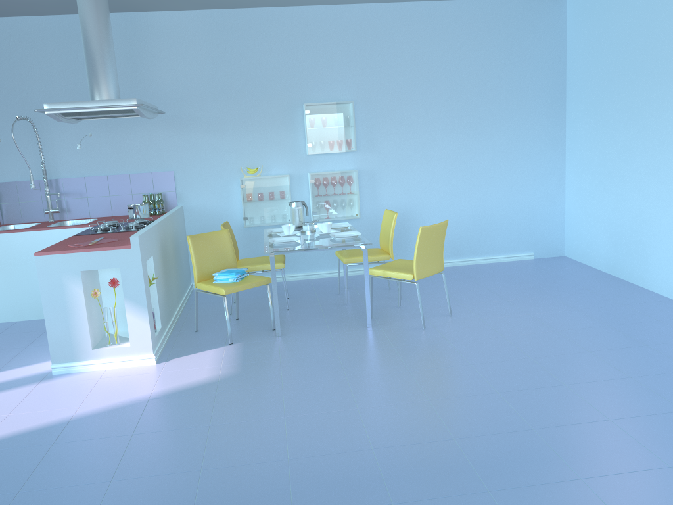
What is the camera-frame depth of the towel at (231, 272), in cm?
409.7
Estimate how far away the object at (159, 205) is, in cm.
513.0
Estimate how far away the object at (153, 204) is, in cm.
516.4
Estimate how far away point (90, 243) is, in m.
3.65
